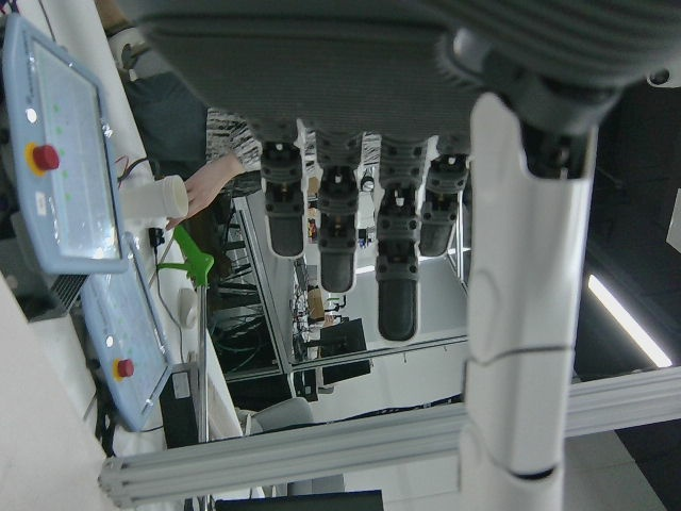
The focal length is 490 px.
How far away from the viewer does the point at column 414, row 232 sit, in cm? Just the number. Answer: 20.0
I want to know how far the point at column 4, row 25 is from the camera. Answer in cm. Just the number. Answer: 56.1
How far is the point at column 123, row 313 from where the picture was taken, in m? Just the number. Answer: 0.824
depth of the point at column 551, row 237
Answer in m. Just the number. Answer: 0.078
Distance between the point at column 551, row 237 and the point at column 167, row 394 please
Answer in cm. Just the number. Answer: 102.6
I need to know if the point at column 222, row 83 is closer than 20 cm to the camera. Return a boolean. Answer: True
